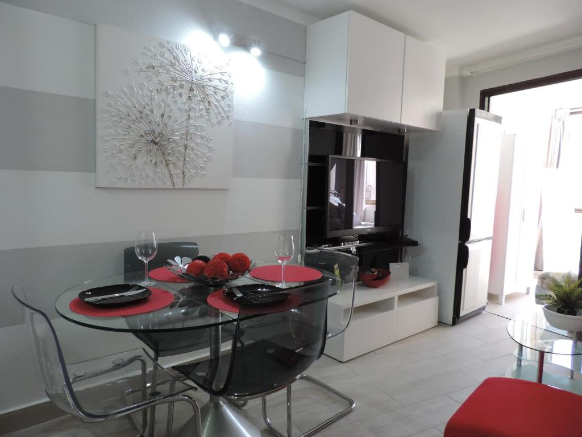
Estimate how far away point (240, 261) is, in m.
1.82
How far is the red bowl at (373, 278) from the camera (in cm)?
332.2
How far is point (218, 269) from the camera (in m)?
1.77
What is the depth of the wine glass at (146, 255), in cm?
185.4
